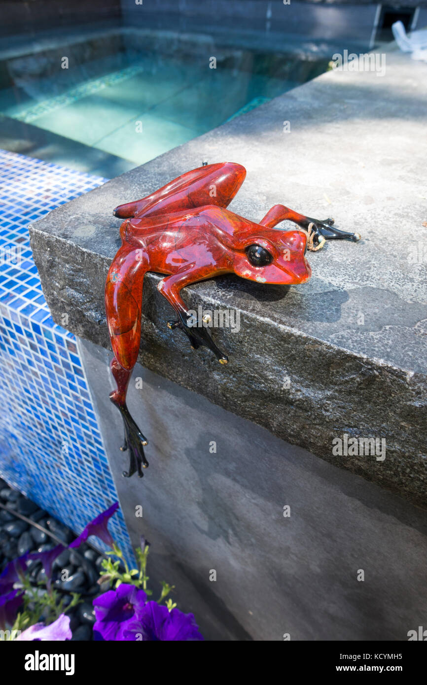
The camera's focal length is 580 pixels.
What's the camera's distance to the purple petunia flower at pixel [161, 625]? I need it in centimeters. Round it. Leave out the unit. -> 59
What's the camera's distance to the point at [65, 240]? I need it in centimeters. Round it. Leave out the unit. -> 53
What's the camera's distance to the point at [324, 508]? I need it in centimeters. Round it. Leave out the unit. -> 55
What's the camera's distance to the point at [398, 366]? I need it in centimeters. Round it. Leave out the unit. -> 41
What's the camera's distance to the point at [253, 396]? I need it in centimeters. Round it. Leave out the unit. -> 50
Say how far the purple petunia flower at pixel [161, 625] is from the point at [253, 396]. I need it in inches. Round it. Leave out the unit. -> 11
